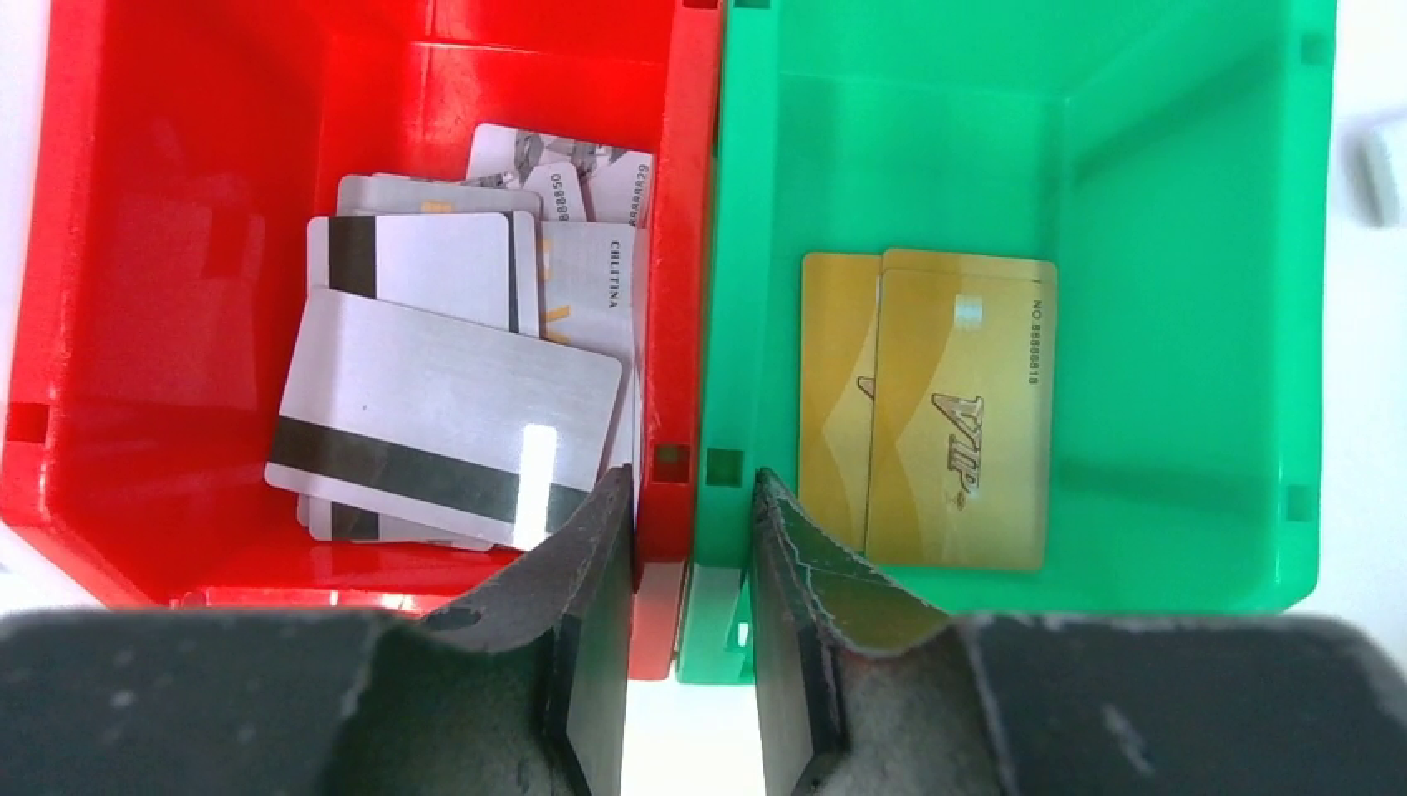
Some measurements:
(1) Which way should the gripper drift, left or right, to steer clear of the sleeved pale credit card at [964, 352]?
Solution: left
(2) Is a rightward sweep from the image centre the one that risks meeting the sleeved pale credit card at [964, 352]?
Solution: yes
